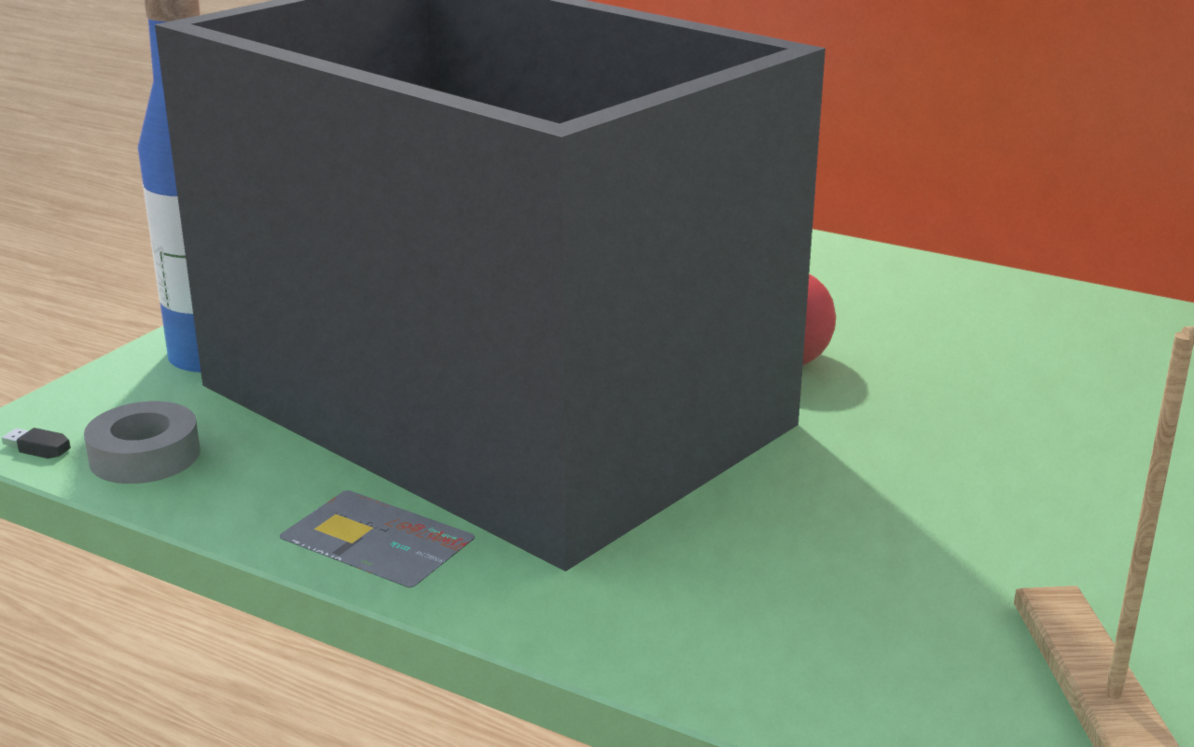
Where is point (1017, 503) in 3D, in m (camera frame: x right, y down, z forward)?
(0.222, 0.069, 0.778)

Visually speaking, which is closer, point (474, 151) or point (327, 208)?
point (474, 151)

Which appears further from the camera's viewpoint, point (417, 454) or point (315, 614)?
point (417, 454)

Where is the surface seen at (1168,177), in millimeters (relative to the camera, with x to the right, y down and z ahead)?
(440, -151, 1136)

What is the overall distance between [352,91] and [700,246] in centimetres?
18.4

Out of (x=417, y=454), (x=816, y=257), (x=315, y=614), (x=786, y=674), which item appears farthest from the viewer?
(x=816, y=257)

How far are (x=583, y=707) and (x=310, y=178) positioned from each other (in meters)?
0.303

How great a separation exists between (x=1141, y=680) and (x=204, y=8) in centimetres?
424.7

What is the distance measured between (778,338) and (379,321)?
0.715ft

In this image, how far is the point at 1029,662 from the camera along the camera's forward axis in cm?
65.8

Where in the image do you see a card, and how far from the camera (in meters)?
[378, 538], 0.746 meters

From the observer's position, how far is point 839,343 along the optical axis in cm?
95.4

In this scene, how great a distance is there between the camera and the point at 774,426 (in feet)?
2.739

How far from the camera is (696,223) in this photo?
2.351ft

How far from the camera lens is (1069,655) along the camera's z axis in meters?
0.643

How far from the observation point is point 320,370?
806 millimetres

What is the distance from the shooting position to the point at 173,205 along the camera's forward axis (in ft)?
2.841

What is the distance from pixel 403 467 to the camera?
2.573 ft
